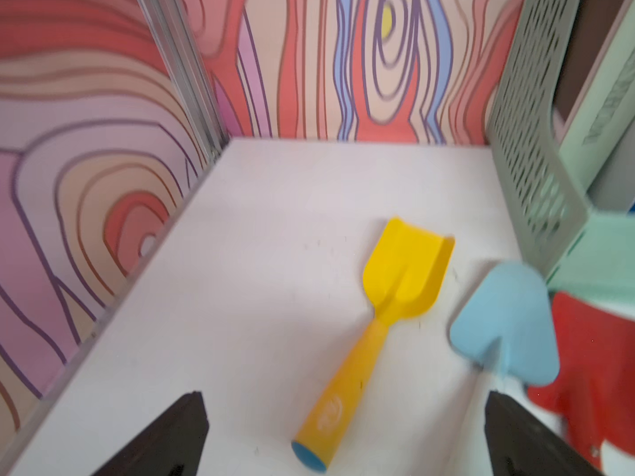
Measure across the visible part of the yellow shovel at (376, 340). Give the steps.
Actual size ≈ 19.5 cm
Edge pixels: (323, 470), (423, 229)
Size in the image = √((423 - 323)² + (470 - 229)²) = 261 px
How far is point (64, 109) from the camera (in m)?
0.27
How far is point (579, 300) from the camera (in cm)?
24.0
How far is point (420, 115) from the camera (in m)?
0.42
